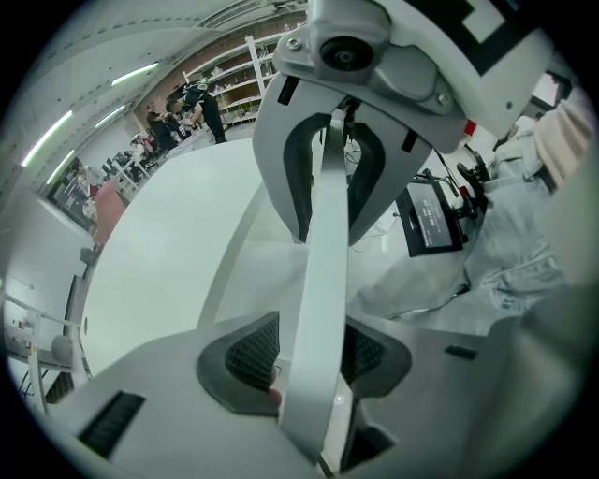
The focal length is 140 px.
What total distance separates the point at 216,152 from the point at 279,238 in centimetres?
79.8

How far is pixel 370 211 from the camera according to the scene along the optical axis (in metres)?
0.099

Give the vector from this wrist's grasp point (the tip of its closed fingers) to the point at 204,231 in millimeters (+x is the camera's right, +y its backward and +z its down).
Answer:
(-173, -102, -69)

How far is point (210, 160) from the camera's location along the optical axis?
34.3 centimetres

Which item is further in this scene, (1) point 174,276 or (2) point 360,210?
(1) point 174,276

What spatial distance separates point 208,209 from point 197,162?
0.891 ft

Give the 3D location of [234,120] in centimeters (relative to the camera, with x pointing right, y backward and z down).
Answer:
(-178.2, -285.3, -322.8)

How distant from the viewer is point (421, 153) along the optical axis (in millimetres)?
70

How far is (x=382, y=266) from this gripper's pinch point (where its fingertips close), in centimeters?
98.1

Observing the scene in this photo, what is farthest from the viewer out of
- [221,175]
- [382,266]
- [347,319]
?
[382,266]

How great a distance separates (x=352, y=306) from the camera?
822 mm

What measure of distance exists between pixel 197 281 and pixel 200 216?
126 mm

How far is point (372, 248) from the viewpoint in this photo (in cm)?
97.2

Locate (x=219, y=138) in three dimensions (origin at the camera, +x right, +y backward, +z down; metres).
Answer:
(-1.741, -2.354, -2.177)

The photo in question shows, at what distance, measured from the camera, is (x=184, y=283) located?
0.172 metres

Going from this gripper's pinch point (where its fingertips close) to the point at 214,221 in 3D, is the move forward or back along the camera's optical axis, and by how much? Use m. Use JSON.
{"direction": "forward", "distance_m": 0.110}

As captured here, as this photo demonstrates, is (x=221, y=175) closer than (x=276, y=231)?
Yes

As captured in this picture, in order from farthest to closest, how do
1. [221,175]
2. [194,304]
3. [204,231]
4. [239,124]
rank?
1. [239,124]
2. [221,175]
3. [204,231]
4. [194,304]

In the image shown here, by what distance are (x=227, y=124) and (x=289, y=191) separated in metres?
4.730

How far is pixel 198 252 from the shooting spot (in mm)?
195

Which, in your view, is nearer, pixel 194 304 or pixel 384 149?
pixel 384 149

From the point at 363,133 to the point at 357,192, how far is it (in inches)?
1.73

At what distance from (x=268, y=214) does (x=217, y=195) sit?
1.010 meters

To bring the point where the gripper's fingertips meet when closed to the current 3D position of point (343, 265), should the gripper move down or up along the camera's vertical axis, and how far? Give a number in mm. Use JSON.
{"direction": "up", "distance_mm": 39}

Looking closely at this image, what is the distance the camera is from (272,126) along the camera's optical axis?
0.080m

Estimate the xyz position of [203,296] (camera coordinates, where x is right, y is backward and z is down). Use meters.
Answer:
(-0.135, -0.164, 0.076)

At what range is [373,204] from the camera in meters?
0.096
